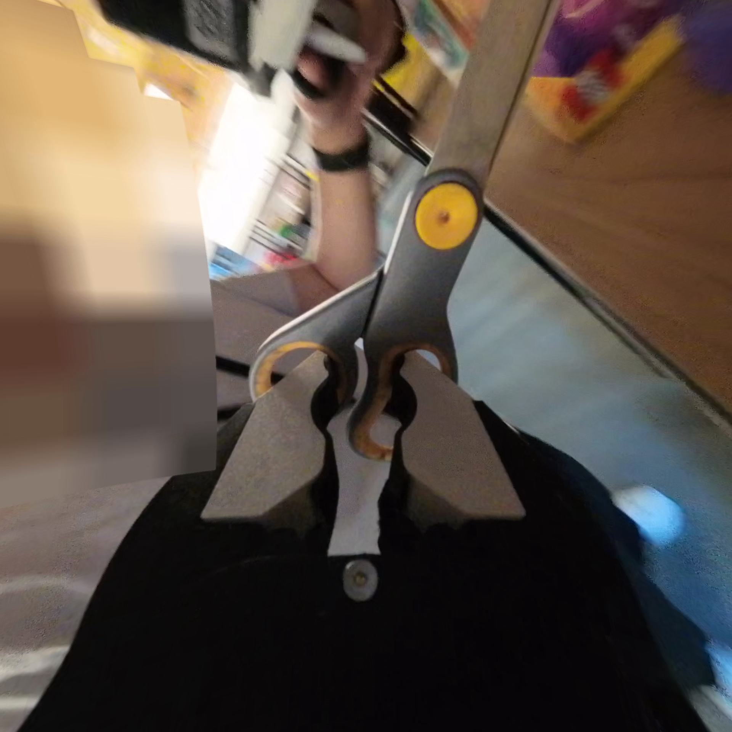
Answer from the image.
depth from camera for the point at (434, 412)
Give it in millimetres. Roughly is fine.
approximately 90 mm
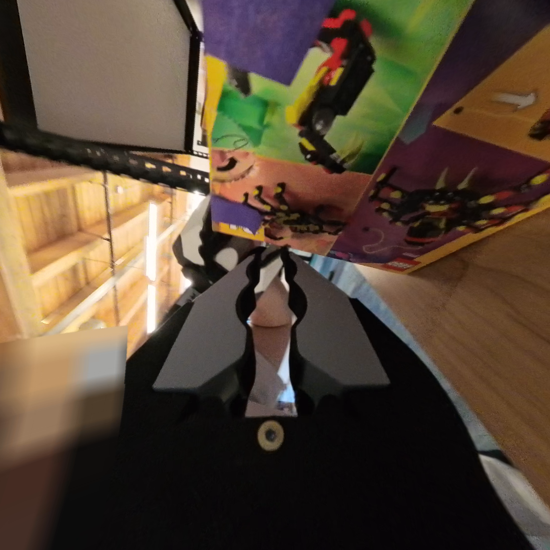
depth from camera for the box at (387, 184)
Give it in millimetres. Roughly is fine.
approximately 103 mm
